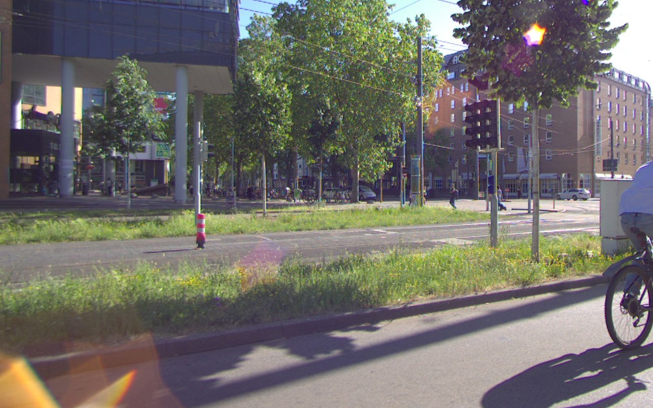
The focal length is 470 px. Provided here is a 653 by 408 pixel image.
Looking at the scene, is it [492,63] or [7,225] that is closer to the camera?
[492,63]

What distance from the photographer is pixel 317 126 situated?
1278 inches

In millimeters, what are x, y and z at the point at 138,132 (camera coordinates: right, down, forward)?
(-10586, -3932, 27785)

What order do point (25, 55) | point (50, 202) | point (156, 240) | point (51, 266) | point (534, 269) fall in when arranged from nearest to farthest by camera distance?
point (534, 269) → point (51, 266) → point (156, 240) → point (50, 202) → point (25, 55)

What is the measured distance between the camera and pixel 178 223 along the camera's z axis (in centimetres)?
1531

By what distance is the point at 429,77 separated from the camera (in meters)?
39.5

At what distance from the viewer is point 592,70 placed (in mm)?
6869

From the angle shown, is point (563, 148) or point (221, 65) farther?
point (563, 148)

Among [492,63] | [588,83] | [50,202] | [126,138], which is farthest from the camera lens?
[50,202]

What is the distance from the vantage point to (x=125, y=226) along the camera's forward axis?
16108 mm

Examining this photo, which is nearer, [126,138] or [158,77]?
[126,138]

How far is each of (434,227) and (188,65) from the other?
26770 millimetres

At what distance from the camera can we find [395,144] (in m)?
44.5

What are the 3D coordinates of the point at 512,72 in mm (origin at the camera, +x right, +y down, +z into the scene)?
(3136, -2135, 7577)

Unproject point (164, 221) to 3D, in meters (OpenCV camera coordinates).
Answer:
(-5.11, 0.52, 15.75)

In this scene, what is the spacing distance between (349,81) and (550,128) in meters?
50.7

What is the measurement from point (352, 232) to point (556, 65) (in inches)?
345

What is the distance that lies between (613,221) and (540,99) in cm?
400

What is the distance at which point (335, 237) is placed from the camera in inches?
523

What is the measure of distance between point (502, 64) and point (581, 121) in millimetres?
74144

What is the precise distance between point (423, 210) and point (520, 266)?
17.9 metres

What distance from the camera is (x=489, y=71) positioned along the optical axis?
26.7 feet

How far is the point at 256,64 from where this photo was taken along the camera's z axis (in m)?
19.6
